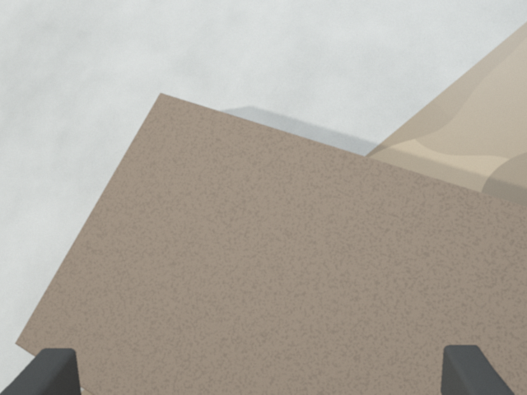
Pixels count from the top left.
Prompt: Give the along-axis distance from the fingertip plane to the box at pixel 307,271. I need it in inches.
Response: 3 inches

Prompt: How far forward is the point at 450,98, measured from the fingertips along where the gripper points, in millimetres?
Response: 136 millimetres

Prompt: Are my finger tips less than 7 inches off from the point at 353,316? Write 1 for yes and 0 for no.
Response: 1

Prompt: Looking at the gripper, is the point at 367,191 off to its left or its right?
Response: right

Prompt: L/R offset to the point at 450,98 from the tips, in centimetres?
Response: right by 9 centimetres

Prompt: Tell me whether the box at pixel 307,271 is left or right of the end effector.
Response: right

